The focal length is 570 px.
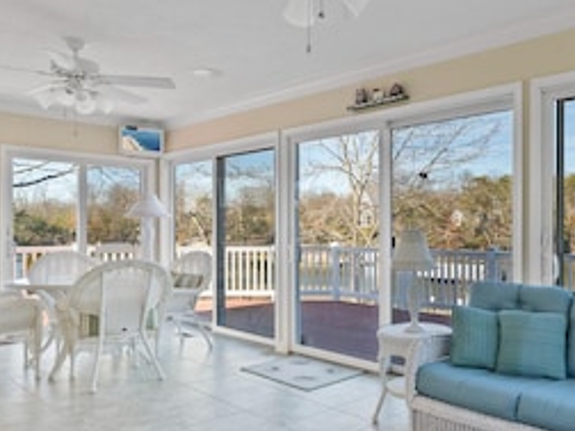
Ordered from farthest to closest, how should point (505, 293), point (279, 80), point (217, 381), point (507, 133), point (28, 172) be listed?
point (28, 172)
point (279, 80)
point (217, 381)
point (507, 133)
point (505, 293)

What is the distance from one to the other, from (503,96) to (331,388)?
2.45m

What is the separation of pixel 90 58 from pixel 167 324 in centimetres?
313

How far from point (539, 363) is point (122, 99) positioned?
527 centimetres

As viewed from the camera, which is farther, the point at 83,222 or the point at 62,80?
the point at 83,222

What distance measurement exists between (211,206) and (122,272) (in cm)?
249

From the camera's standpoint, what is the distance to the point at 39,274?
5997 millimetres

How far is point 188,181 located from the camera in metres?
7.51

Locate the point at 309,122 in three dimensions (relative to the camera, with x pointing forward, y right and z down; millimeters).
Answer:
(5397, 267, -835)

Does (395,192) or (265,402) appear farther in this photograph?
(395,192)

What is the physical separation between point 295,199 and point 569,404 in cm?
378

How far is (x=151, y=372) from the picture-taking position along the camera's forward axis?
501cm

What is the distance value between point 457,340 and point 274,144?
3412mm

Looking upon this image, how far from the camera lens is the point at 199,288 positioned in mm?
6074

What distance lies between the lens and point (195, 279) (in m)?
6.15

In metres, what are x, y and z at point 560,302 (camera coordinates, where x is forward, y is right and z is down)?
(2.72, 1.44, 0.46)

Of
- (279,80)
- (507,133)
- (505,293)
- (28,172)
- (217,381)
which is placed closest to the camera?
(505,293)

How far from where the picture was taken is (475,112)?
4024 millimetres

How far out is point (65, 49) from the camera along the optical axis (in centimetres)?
481

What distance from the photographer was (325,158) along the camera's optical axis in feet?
17.7

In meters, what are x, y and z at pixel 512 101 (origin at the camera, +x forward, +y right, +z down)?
(3.72, 1.56, -0.78)

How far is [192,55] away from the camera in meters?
4.88
